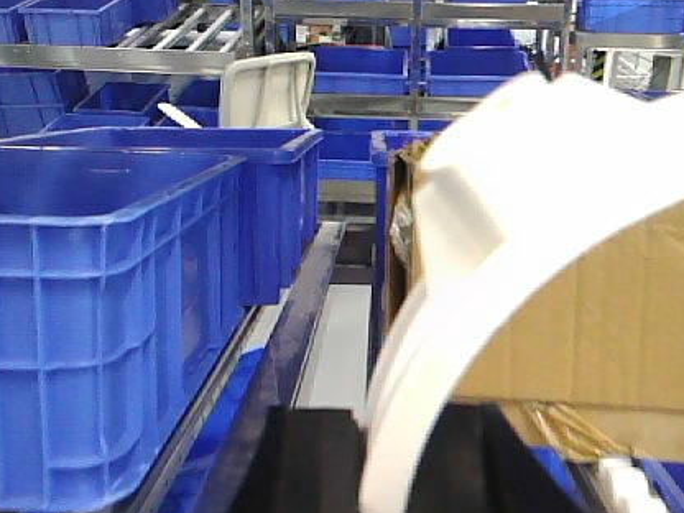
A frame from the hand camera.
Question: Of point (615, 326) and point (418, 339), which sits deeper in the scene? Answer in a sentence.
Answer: Of point (615, 326) and point (418, 339), the more distant from the viewpoint is point (615, 326).

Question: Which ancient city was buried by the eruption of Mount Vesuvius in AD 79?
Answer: The Roman city of Pompeii was buried by the eruption.

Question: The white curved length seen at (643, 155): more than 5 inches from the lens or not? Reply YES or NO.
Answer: NO

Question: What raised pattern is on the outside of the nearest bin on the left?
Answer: A grid of ribs

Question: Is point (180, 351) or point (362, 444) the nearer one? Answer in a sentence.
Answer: In this photo, of point (180, 351) and point (362, 444), the one closer to the camera is point (362, 444).

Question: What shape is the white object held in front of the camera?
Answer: It is a long, curved piece that sweeps up and to the right like an arc.

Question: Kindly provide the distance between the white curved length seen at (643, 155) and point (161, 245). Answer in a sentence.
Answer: From the white curved length seen at (643, 155) to point (161, 245) it is 18 inches.

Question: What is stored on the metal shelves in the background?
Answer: Blue plastic bins

